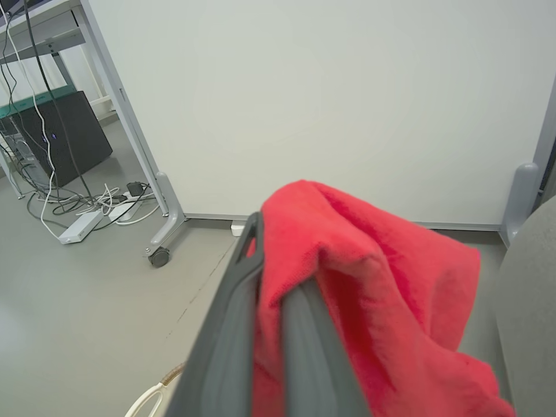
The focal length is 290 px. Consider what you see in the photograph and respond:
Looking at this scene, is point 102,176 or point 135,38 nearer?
point 135,38

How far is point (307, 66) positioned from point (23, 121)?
1.739 meters

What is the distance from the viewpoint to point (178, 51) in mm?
668

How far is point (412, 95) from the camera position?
0.576 meters

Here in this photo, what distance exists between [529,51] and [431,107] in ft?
0.580

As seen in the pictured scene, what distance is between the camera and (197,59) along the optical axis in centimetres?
66.4

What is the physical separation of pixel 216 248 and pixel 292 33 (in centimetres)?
64.8

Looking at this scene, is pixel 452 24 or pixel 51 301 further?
pixel 51 301

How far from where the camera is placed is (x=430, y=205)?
70.7cm

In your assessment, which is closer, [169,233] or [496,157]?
[496,157]

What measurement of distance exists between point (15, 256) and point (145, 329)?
87.6 cm

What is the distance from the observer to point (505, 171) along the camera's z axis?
0.607 m

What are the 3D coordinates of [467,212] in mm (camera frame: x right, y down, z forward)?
(462, 9, 686)

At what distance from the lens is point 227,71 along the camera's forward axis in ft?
2.169

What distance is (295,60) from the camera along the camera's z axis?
0.603 metres

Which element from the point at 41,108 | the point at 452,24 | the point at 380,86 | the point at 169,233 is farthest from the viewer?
the point at 41,108

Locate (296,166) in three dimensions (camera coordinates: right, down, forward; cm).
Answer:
(4.8, -11.3, 75.6)

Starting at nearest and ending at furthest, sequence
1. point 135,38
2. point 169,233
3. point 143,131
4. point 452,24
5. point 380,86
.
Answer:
point 452,24 < point 380,86 < point 135,38 < point 143,131 < point 169,233

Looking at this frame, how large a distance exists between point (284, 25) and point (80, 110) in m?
1.939

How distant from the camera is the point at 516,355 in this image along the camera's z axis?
0.350 meters

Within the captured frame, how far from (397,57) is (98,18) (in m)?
0.724

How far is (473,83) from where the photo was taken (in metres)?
0.532

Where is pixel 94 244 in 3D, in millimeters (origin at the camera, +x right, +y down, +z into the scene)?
(-728, 144, 1083)
